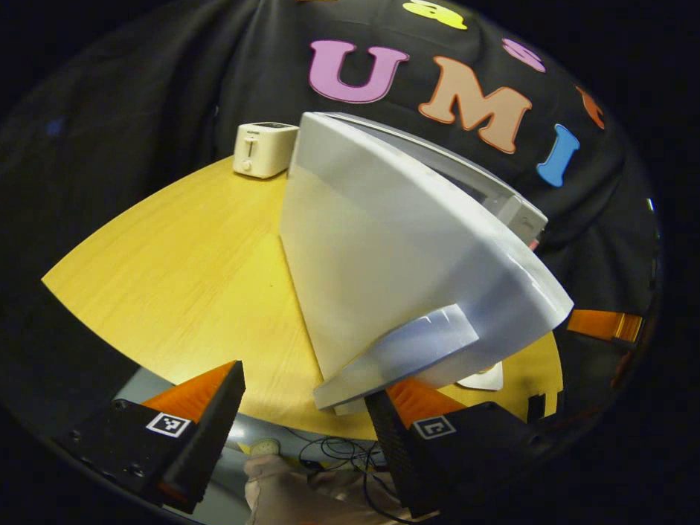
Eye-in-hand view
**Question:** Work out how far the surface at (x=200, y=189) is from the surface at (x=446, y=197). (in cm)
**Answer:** 55.3 centimeters

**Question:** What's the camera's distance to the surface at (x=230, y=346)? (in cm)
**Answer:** 22.7 centimeters

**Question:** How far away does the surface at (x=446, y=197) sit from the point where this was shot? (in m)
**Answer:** 0.094 meters

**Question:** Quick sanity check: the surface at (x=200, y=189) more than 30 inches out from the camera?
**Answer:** nope

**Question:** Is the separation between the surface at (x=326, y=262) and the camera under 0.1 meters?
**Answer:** nope

